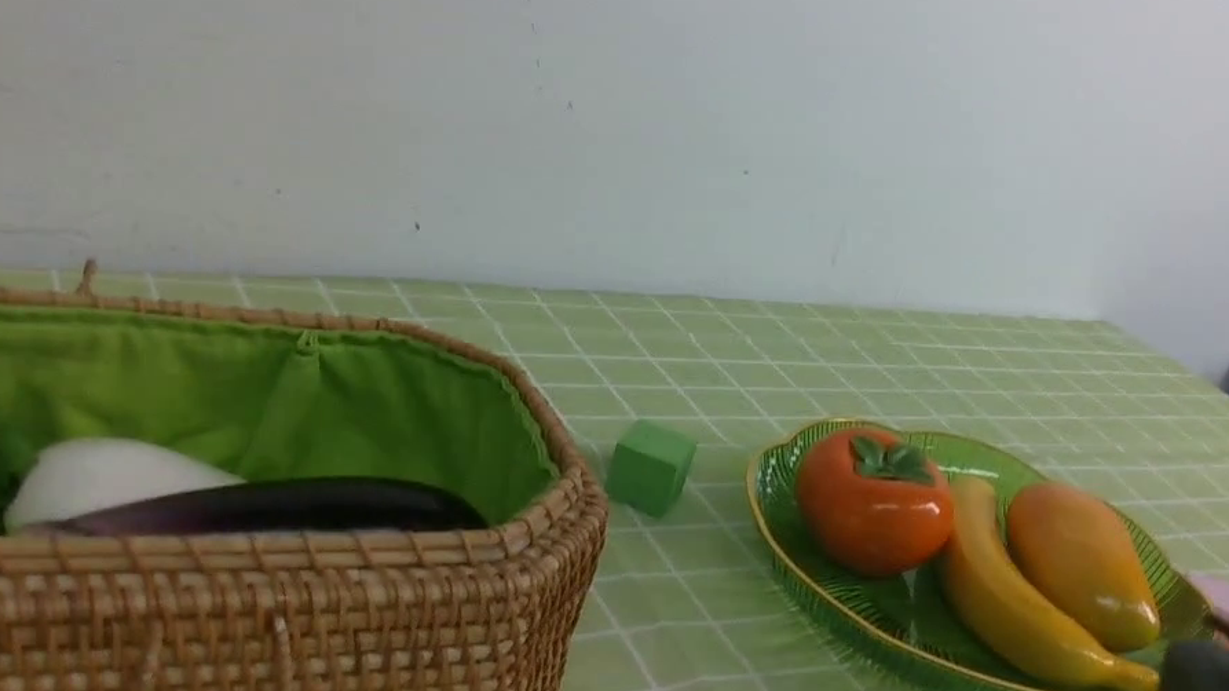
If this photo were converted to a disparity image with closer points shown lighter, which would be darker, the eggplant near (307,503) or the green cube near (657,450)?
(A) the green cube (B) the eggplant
A
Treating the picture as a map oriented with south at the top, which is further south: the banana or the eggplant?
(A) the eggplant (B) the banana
A
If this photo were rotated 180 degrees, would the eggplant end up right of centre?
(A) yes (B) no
A
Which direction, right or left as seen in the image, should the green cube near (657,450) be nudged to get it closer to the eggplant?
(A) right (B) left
B
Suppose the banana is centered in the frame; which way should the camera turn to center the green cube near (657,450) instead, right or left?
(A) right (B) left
B
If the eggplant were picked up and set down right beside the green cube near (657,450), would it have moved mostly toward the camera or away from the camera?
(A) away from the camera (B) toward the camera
A
